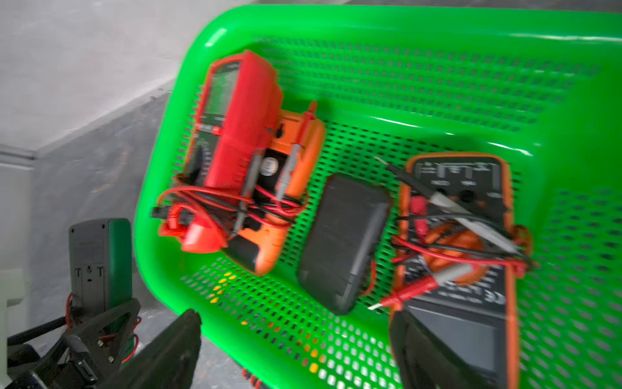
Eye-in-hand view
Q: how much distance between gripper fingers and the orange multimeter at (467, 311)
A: Around 14.4 centimetres.
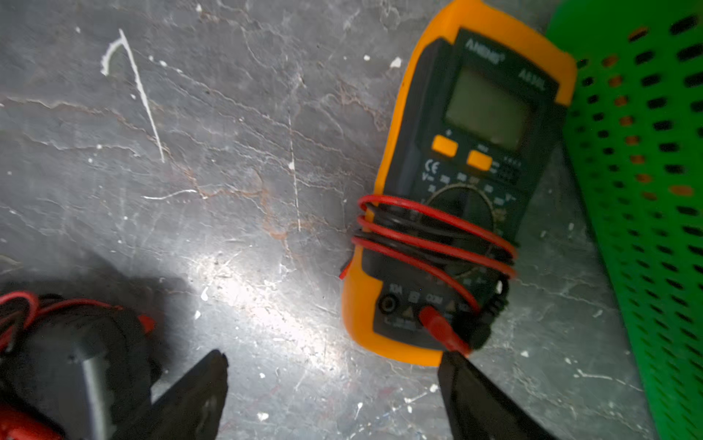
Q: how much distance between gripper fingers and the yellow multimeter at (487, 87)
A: Around 11.5 centimetres.
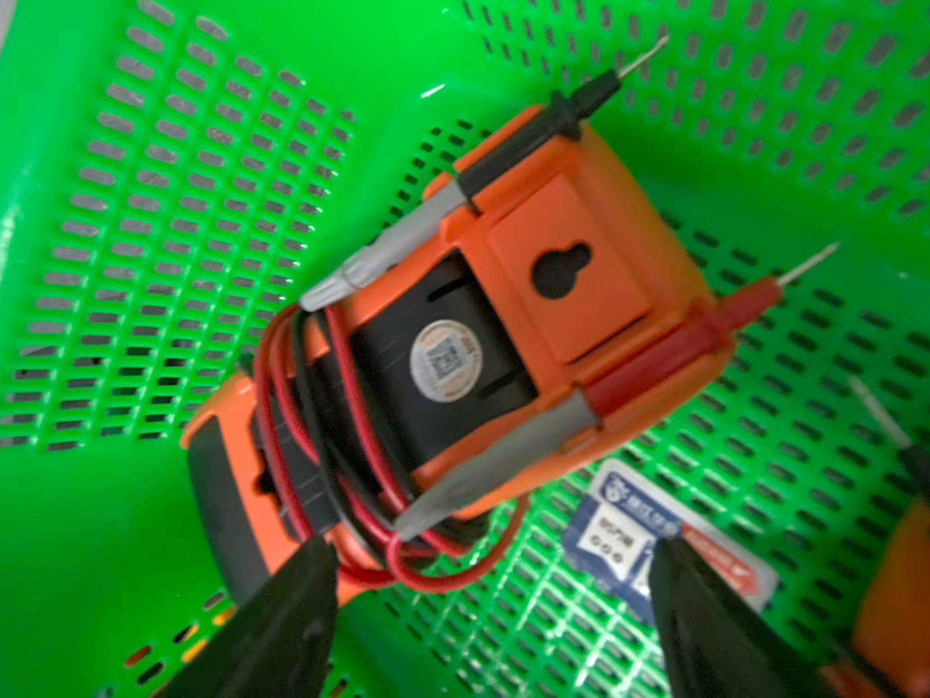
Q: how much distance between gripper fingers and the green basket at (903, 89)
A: Around 12.5 centimetres.
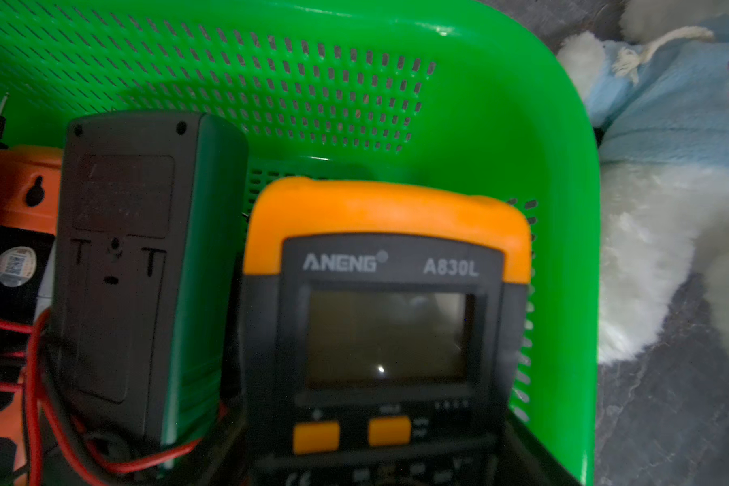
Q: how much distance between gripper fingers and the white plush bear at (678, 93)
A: Around 23.0 centimetres.
